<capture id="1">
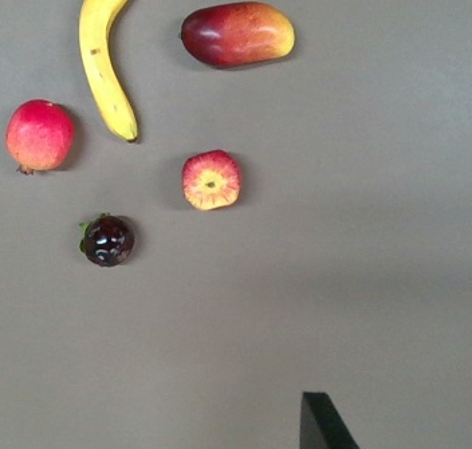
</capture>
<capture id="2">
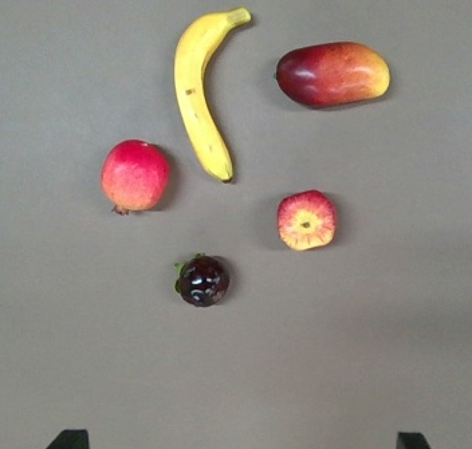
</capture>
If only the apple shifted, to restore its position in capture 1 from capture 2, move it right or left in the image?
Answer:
Left.
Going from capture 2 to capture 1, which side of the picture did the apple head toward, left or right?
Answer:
Left.
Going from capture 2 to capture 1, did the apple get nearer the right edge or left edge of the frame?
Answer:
Left edge.
